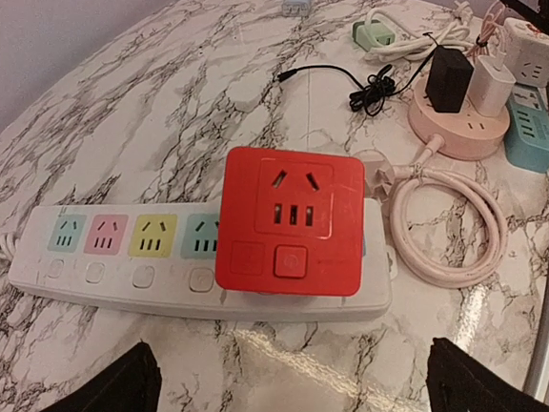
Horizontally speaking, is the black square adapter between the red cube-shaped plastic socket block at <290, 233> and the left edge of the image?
No.

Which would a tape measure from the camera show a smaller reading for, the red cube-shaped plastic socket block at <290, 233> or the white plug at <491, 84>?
The red cube-shaped plastic socket block.

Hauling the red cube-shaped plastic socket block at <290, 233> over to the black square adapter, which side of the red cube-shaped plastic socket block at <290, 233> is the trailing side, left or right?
Left.

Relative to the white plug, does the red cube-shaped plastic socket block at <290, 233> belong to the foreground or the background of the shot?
The foreground.

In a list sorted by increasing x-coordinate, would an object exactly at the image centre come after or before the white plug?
Before.

